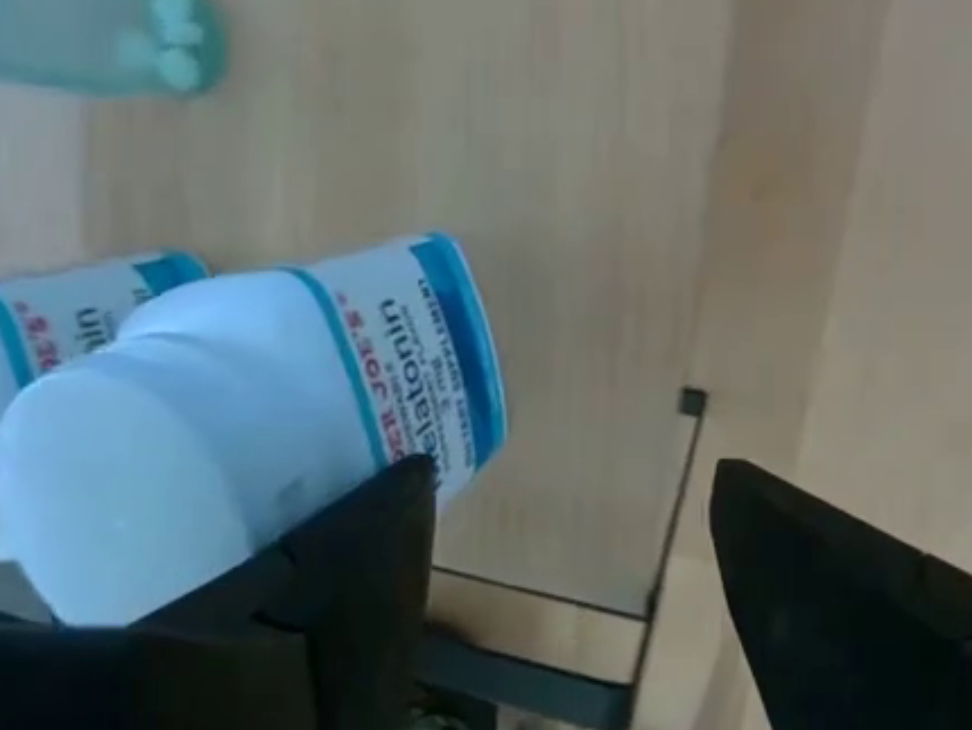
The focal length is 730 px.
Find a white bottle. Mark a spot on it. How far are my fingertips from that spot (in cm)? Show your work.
Where the fingertips would meet: pixel (579, 493), depth ≈ 11.0 cm
White bottle: pixel (281, 378), depth ≈ 9.3 cm
Ahead = object depth − fingertip depth = 9.3 − 11.0 = -1.7 cm
Right of the fingertips ≈ -3.9 cm
Down from the fingertips ≈ -1.7 cm
Total distance = √(ahead² + right² + down²) = √((-1.7)² + (-3.9)² + (-1.7)²) = 4.6 cm
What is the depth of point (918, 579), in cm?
6.8
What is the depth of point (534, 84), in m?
0.137
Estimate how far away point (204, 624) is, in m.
0.060
